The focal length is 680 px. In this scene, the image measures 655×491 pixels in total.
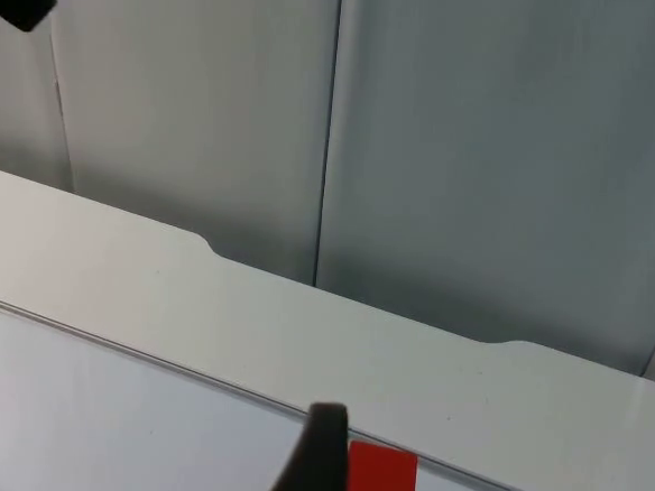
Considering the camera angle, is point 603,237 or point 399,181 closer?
point 603,237

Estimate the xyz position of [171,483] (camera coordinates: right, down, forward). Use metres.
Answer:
(-0.127, 0.193, 0.549)

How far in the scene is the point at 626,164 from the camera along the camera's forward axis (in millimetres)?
649

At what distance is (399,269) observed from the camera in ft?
2.682

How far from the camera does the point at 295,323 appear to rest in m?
0.742

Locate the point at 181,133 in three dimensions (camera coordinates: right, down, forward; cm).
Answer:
(-18.4, -14.0, 86.5)

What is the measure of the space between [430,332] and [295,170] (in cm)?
24.7

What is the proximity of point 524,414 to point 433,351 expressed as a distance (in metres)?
0.113

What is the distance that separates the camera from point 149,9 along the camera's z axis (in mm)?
789

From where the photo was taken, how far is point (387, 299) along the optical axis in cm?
84.8

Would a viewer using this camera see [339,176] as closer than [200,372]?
No

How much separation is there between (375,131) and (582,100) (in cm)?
21.0

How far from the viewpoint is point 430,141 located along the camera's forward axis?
0.719 meters

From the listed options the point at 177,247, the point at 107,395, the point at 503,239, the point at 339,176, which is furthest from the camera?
the point at 177,247

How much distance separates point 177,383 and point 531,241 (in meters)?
0.391

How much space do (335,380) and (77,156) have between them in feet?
1.735

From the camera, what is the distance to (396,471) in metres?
0.455

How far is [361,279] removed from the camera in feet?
2.786

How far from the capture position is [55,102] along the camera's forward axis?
0.928 m

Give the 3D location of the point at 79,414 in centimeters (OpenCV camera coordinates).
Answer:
(-21.9, 14.9, 60.0)

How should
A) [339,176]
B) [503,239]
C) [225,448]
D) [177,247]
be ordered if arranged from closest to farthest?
[225,448] → [503,239] → [339,176] → [177,247]

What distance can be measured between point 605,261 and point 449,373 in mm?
196

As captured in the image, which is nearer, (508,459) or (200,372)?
(508,459)
